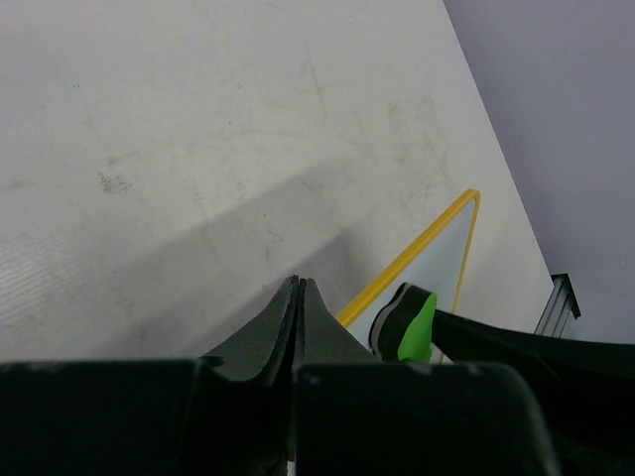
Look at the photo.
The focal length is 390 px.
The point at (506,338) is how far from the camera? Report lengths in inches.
7.6 inches or so.

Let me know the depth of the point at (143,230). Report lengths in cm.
Depth: 25.6 centimetres.

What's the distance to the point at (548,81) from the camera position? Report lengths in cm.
Somewhere near 63.6 centimetres.

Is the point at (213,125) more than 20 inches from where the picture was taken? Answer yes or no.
No

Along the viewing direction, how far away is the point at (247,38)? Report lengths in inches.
Close to 13.5 inches.

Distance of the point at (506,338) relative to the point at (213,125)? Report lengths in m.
They're about 0.250 metres apart.

